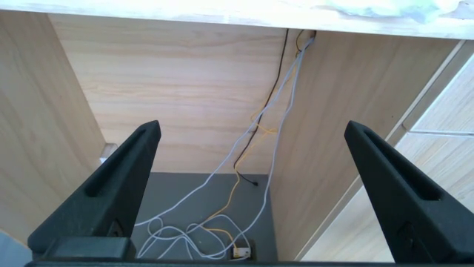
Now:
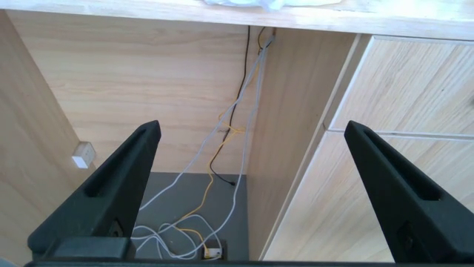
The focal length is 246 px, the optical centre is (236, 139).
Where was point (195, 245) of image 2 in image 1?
[224, 245]
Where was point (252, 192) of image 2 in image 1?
[281, 192]
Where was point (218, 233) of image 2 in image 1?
[245, 233]
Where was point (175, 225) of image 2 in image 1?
[203, 225]
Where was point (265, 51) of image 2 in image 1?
[303, 53]
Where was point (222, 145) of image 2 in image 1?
[247, 146]
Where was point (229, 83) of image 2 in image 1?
[262, 84]
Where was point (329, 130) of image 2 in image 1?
[410, 131]
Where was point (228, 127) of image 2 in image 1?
[256, 127]
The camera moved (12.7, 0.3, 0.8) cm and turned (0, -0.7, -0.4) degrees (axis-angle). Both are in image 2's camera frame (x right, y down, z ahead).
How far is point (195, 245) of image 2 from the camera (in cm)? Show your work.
In image 1: (224, 245)
Lens distortion: small
With the camera's turn undone = (224, 245) rotated by (0, 0.7, 0.4) degrees = (226, 245)
Disparity in x = 226 - 195 = 31 px
Pixels from centre = 226 - 236 = -10 px
Depth = (focal length × move right - pixels from centre × move ahead) / disparity = (246 × 12.7 - (-10) × 0.8) / 31 = (3124.2 - (-8)) / 31 = 3132.2 / 31 = 101.0 cm
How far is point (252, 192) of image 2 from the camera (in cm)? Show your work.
In image 1: (281, 192)
Lens distortion: small
With the camera's turn undone = (281, 192) rotated by (0, 0.7, 0.4) degrees = (284, 192)
Disparity in x = 284 - 252 = 32 px
Pixels from centre = 284 - 236 = 48 px
Depth = (focal length × move right - pixels from centre × move ahead) / disparity = (246 × 12.7 - 48 × 0.8) / 32 = (3124.2 - 38.4) / 32 = 3085.8 / 32 = 96.4 cm
